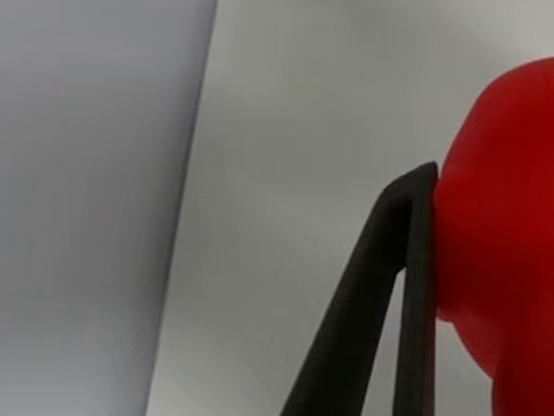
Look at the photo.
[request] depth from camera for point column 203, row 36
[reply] 11.8 in
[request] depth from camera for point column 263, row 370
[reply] 12.3 in
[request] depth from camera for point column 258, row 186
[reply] 11.7 in
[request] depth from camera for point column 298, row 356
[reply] 11.8 in
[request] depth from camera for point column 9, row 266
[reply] 11.3 in
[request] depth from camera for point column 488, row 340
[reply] 4.1 in
